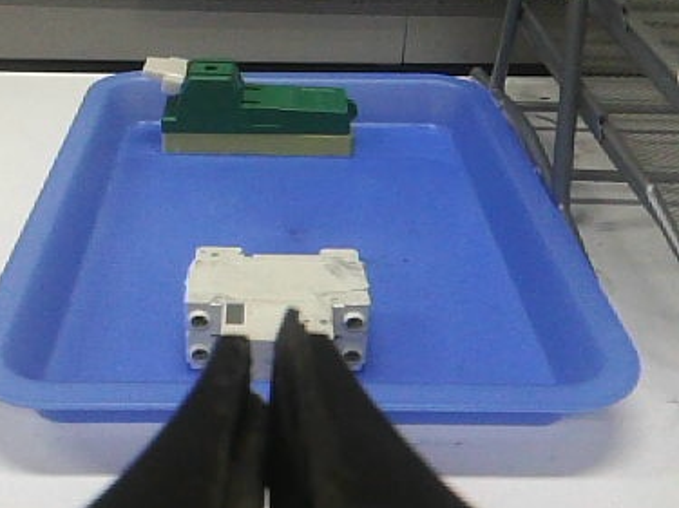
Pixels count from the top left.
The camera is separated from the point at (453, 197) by 51.0 centimetres.
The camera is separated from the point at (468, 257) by 45.7 centimetres.
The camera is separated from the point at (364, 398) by 10.1 centimetres.
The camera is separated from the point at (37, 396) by 31.7 centimetres.
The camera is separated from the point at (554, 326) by 39.4 centimetres.
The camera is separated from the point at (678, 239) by 38.3 centimetres.
